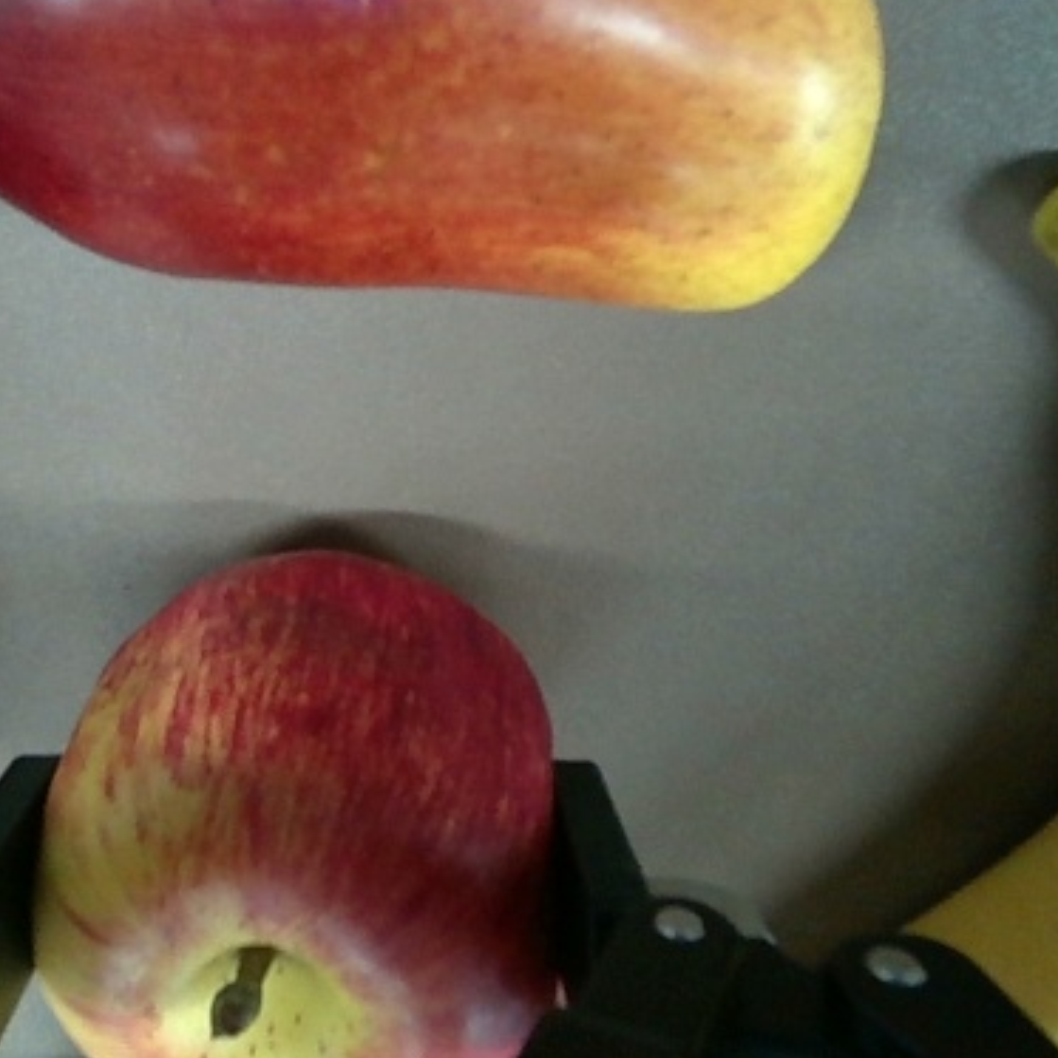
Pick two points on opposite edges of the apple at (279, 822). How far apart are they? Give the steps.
Actual size ≈ 6.1 cm
Edge pixels: (46, 822), (548, 822)
Size in pixels = 548 - 46 = 502 px
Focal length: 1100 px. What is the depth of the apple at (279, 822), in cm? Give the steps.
Distance = focal length × actual size / size in pixels = 1100 × 6.1 / 502 = 13.4 cm
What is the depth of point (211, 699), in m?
0.13
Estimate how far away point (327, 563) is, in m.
0.15
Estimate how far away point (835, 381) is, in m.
0.16
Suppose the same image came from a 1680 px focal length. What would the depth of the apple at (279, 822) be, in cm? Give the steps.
Distance = focal length × actual size / size in pixels = 1680 × 6.1 / 502 = 20.4 cm
